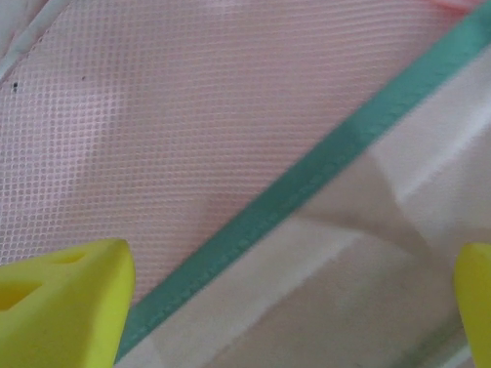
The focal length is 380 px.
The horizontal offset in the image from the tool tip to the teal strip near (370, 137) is 2.0 cm to the right.
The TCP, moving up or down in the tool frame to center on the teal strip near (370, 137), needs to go 2.3 cm up.
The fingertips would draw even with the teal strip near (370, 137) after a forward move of 2.4 cm.
